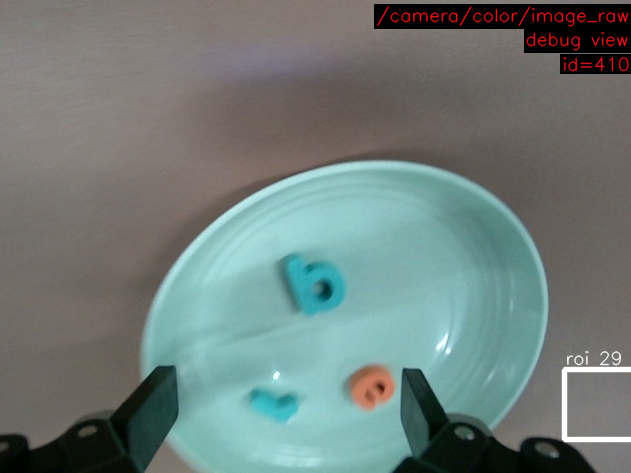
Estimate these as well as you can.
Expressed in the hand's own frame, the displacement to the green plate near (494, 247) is 0.097 meters right, 0.052 meters up and 0.026 meters forward.
